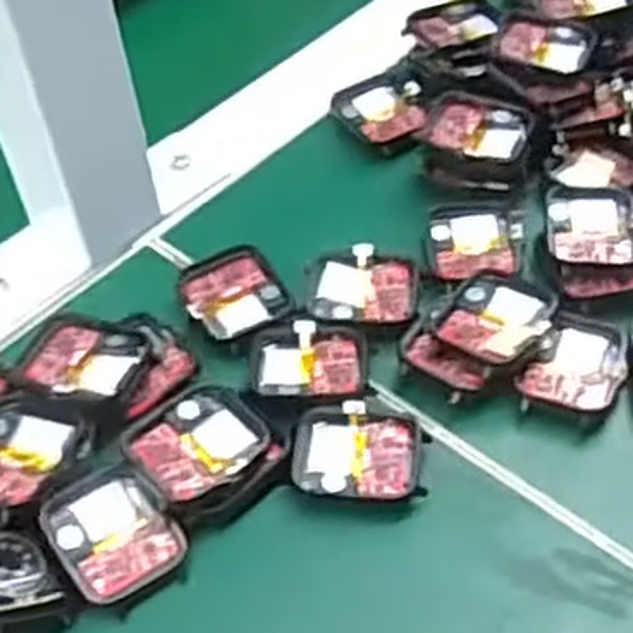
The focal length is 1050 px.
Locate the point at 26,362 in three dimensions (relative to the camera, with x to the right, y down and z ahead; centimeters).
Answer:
(-10.3, 1.7, 38.2)

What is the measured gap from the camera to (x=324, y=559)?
341 mm

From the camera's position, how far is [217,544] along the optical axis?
0.35 m

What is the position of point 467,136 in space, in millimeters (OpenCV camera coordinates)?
(63, -74, 438)

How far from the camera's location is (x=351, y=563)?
340 mm

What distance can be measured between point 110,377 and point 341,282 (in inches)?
3.81

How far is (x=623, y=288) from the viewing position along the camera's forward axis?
1.309 ft

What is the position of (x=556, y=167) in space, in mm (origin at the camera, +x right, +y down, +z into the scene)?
(102, -63, 448)

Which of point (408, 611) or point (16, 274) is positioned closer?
point (408, 611)

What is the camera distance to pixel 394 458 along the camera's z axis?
358 mm

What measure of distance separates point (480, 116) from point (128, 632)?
25.4 cm

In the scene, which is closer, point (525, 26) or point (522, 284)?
point (522, 284)

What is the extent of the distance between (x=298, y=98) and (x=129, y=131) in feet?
0.36

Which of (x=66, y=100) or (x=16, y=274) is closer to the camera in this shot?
(x=66, y=100)

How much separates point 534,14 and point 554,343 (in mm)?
170

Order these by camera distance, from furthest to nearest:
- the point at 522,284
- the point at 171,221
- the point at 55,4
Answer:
the point at 171,221
the point at 522,284
the point at 55,4

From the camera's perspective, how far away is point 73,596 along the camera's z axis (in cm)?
33.0

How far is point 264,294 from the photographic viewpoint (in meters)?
0.41

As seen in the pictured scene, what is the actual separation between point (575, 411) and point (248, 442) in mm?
115

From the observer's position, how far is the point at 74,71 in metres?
0.38

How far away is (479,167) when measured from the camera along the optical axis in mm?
435

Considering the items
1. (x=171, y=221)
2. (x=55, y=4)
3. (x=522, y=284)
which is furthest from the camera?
(x=171, y=221)

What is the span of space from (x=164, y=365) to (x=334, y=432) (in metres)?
0.07
